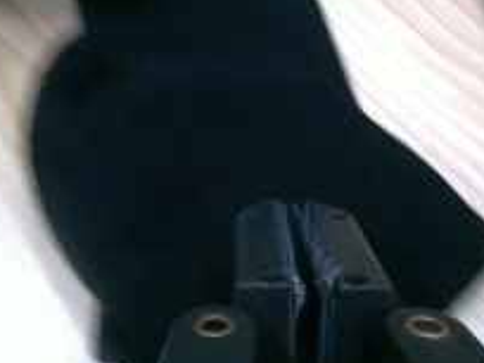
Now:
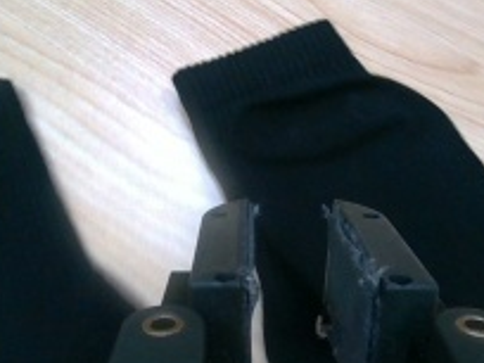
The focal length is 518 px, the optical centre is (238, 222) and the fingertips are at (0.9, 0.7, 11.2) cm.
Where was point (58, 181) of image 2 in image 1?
[331, 32]
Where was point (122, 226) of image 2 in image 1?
[403, 101]
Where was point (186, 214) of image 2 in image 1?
[481, 106]
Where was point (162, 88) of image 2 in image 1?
out of view
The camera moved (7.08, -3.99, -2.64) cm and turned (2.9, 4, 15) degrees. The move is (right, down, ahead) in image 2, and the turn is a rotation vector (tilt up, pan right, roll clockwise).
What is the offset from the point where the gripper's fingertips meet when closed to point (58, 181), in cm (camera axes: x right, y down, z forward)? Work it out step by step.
Match in image 1: (331, 32)
Lens distortion: small
Corrected for the turn = (331, 32) rotated by (-2.9, -4, -15) degrees = (246, 50)
Parallax in x = 246 - 58 = 188 px
Pixels from centre = 246 - 238 = 8 px
Depth = (focal length * move right - pixels from centre * move ahead) / parallax = (518 * 7.08 - 8 * (-2.64)) / 188 = (3667.44 - (-21.12)) / 188 = 3688.56 / 188 = 19.6 cm
Right of the camera = (x - centre x) * depth / focal length = (58 - 238) * 19.6 / 518 = -6.8 cm
Down from the camera = (y - centre y) * depth / focal length = (181 - 222) * 19.6 / 518 = -1.6 cm
From the fingertips = (right, down, depth) - fingertips = (-6.8, -1.6, 19.6) - (0.9, 0.7, 11.2) = (-7.7, -2.3, 8.4) cm
Between the fingers? no
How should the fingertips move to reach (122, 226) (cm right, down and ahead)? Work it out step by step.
Match in image 1: (403, 101)
Lens distortion: small
Corrected for the turn = (403, 101) rotated by (-2.9, -4, -15) degrees = (330, 97)
Parallax in x = 330 - 122 = 208 px
Pixels from centre = 330 - 238 = 92 px
Depth = (focal length * move right - pixels from centre * move ahead) / parallax = (518 * 7.08 - 92 * (-2.64)) / 208 = (3667.44 - (-242.88)) / 208 = 3910.32 / 208 = 18.8 cm
Right of the camera = (x - centre x) * depth / focal length = (122 - 238) * 18.8 / 518 = -4.2 cm
Down from the camera = (y - centre y) * depth / focal length = (226 - 222) * 18.8 / 518 = 0.1 cm
From the fingertips = (right, down, depth) - fingertips = (-4.2, 0.1, 18.8) - (0.9, 0.7, 11.2) = (-5.1, -0.6, 7.6) cm
Between the fingers? no
